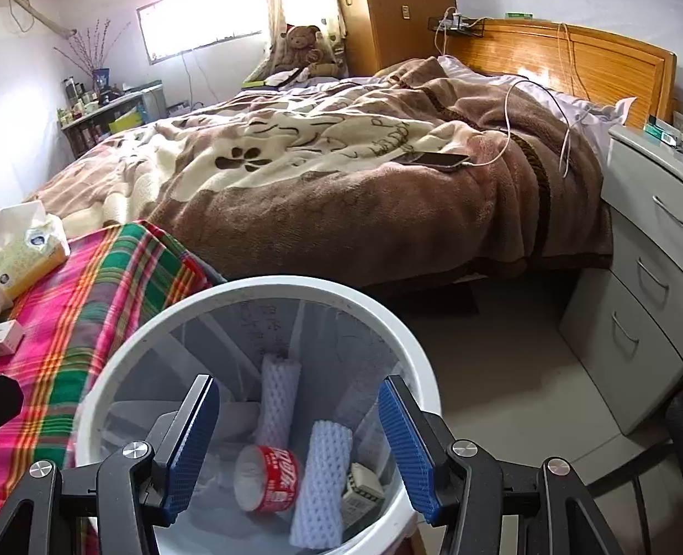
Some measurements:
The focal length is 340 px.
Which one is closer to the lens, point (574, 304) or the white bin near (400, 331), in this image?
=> the white bin near (400, 331)
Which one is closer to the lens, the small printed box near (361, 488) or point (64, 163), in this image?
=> the small printed box near (361, 488)
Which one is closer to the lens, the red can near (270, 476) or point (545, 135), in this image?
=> the red can near (270, 476)
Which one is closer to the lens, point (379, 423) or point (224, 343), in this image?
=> point (379, 423)
